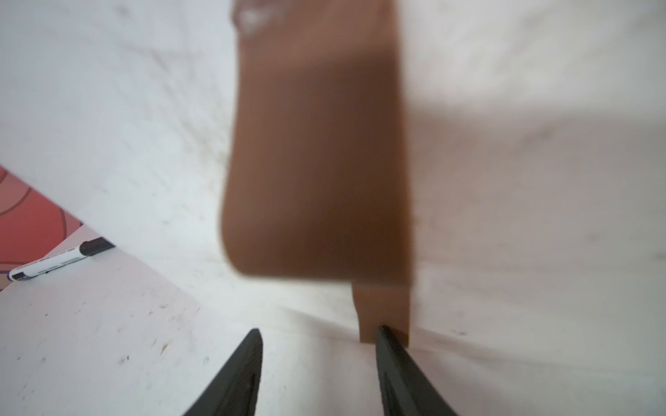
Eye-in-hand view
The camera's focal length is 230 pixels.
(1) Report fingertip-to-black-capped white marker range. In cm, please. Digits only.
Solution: 31.6
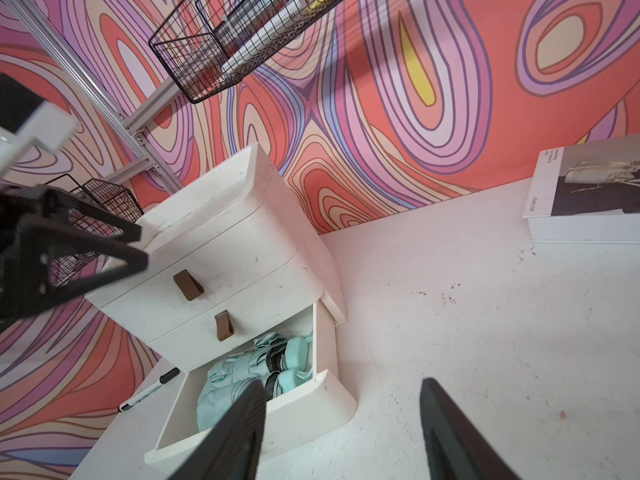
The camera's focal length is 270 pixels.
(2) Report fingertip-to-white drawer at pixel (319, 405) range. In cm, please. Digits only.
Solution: 25.1
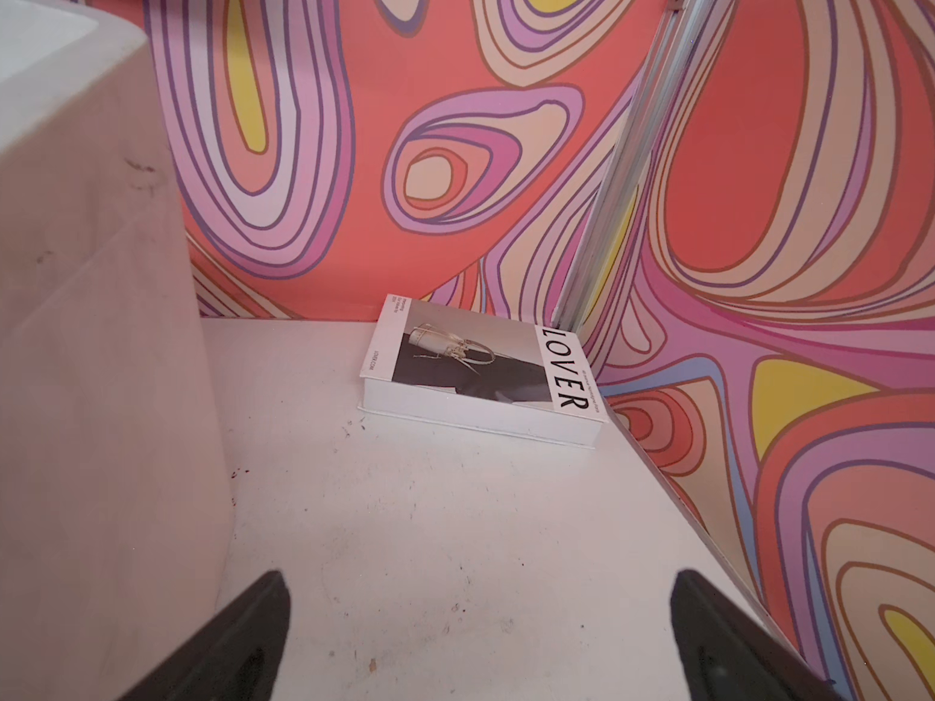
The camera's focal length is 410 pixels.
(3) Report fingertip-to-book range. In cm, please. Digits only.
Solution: 36.3
